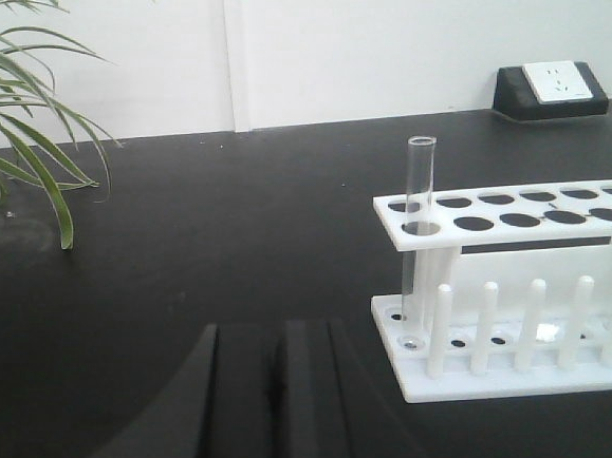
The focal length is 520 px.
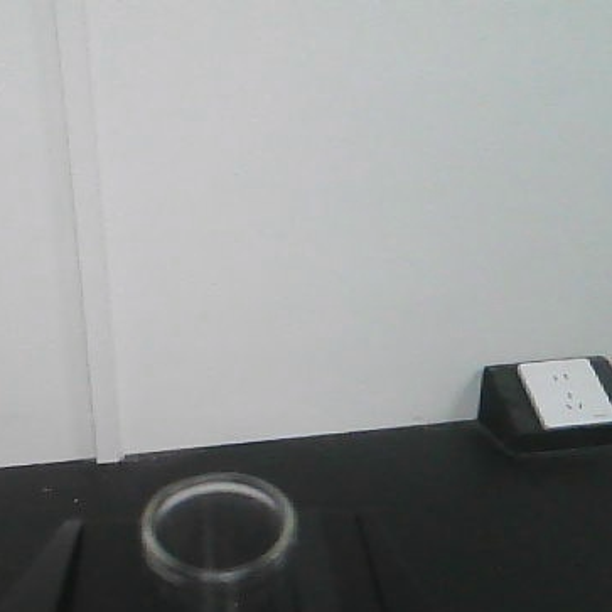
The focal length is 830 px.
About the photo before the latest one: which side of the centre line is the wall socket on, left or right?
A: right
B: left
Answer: A
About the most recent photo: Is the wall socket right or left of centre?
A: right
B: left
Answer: A
